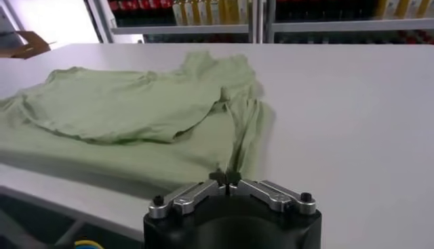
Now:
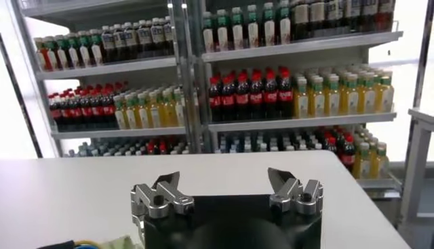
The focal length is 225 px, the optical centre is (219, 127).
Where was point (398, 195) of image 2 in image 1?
out of view
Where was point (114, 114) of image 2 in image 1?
[171, 7]
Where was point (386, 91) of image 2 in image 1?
out of view
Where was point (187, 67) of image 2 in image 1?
out of view
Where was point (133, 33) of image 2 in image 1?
out of view
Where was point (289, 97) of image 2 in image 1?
out of view
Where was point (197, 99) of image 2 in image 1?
out of view
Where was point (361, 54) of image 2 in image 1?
out of view
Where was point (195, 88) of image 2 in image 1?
out of view
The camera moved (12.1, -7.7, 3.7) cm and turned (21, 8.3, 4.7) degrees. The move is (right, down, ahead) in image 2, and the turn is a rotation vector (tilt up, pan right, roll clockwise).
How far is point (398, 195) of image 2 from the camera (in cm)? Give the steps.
Same point in image 1: out of view, so can't triangulate
Estimated depth ≈ 102.8 cm
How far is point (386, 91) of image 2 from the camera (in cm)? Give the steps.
Same point in image 1: out of view, so can't triangulate
Estimated depth ≈ 99.5 cm
